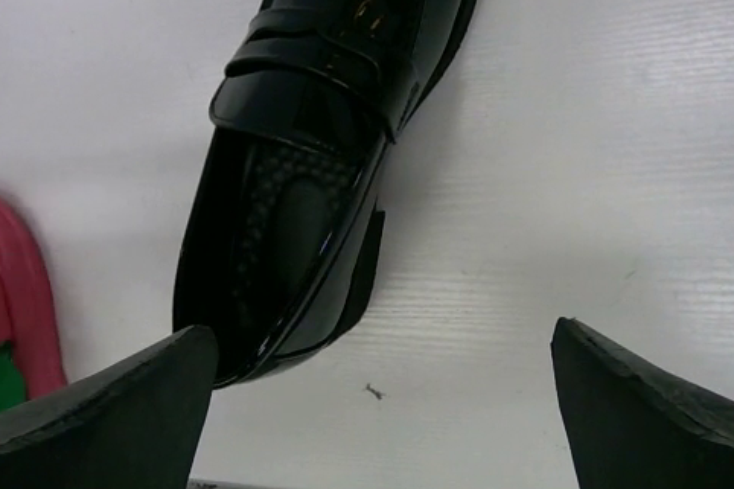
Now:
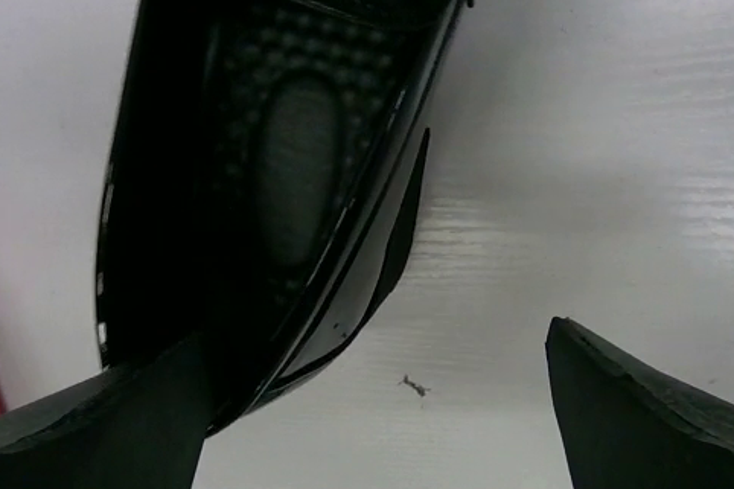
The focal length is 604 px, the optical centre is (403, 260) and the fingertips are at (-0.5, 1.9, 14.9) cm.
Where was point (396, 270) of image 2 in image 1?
[361, 302]
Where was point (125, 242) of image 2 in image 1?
[192, 272]
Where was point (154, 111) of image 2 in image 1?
[214, 198]
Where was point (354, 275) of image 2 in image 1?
[321, 293]
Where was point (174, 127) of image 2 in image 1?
[224, 207]
